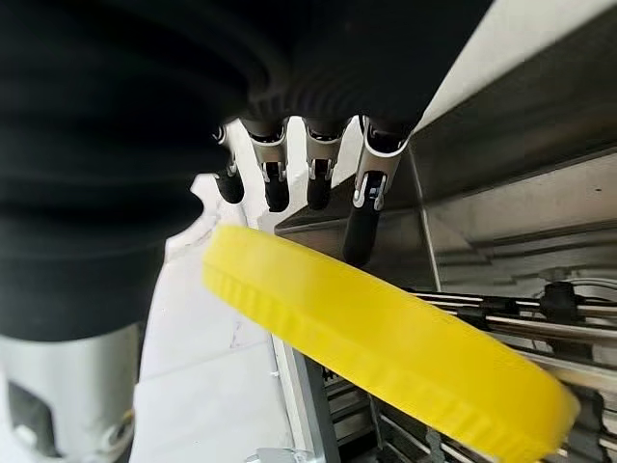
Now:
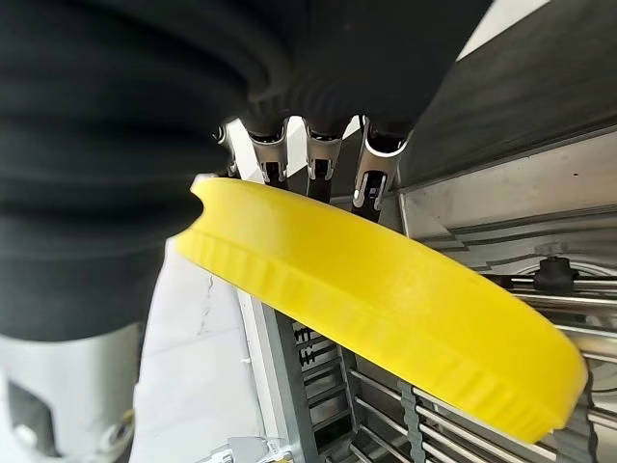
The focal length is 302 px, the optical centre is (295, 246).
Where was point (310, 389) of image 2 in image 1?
[334, 404]
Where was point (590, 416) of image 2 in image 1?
[602, 441]
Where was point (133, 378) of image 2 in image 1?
on the gripper
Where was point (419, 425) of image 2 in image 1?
[441, 444]
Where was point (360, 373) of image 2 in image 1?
hidden
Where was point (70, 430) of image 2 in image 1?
on the gripper
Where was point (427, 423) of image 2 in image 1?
[449, 443]
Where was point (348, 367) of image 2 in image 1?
hidden
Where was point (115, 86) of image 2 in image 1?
on the gripper
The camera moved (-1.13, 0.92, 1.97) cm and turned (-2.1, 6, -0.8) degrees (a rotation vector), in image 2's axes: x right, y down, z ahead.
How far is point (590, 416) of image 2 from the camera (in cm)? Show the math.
Match in image 1: (602, 441)
Lens distortion: too large to triangulate
Depth by eye ≈ 14.7 cm
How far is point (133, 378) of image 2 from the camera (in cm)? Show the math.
Match in image 1: it moves with the camera, so can't triangulate
Depth by eye ≈ 7.2 cm
